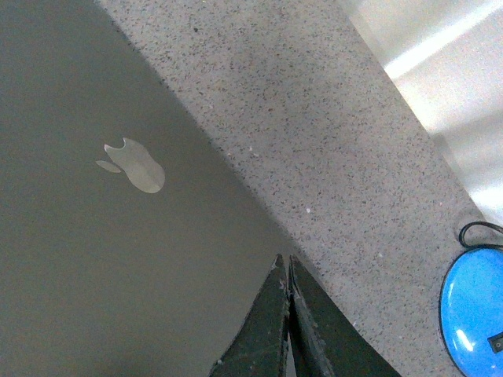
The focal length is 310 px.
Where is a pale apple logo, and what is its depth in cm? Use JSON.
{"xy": [134, 165], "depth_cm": 22.3}
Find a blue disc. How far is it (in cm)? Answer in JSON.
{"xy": [475, 307], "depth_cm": 29.5}
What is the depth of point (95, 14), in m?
0.23
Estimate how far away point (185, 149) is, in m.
0.24
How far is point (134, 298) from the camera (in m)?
0.21
